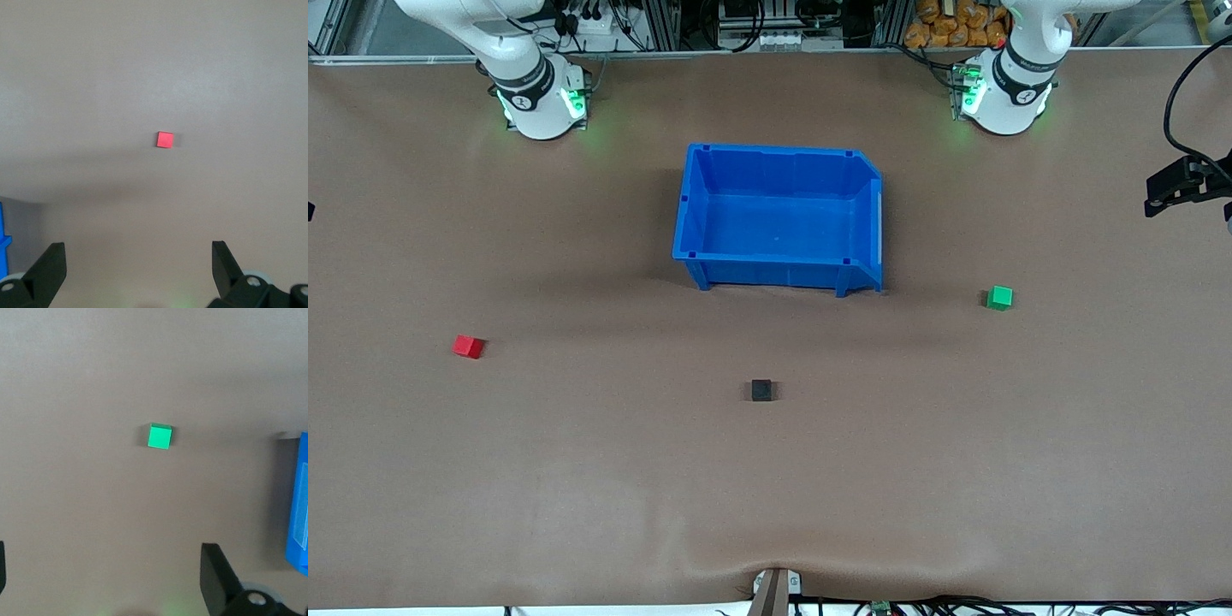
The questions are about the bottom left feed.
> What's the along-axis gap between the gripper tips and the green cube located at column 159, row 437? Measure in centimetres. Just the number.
41.2
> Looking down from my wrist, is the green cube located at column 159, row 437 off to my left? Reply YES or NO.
NO
